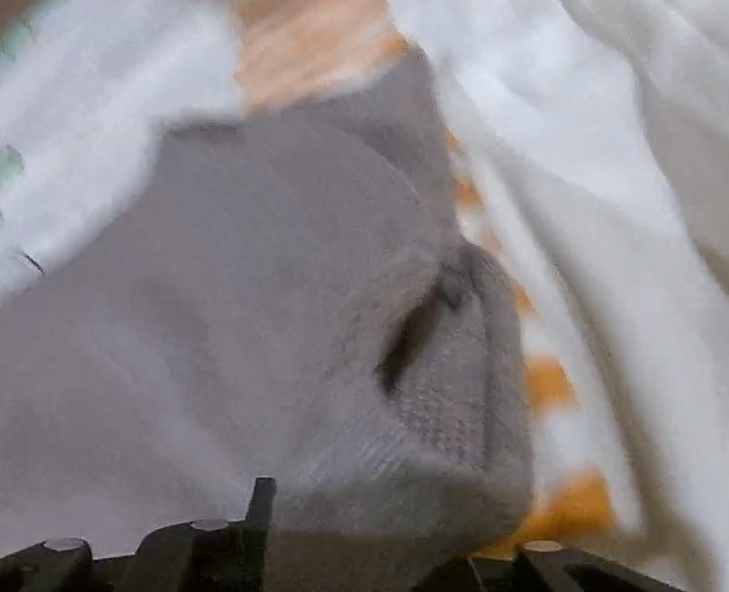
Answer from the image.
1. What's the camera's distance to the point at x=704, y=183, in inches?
6.4
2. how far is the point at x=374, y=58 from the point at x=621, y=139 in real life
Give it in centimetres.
15.0
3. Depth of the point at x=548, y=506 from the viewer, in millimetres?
144
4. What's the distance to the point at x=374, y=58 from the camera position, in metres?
0.302
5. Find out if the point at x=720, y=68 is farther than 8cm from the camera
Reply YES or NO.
YES
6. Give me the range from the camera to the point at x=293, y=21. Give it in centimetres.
37.6
